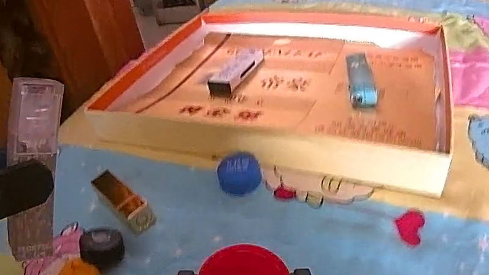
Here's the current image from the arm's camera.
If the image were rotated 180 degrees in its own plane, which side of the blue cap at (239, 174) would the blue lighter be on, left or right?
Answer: Left.
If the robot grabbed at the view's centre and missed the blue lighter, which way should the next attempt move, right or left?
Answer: Right.
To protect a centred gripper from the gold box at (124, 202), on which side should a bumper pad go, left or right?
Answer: Left.
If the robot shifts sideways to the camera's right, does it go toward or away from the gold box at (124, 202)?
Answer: Away from.
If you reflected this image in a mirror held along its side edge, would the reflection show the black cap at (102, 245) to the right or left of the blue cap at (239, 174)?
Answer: Right.
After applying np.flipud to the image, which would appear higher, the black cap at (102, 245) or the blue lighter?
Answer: The black cap.
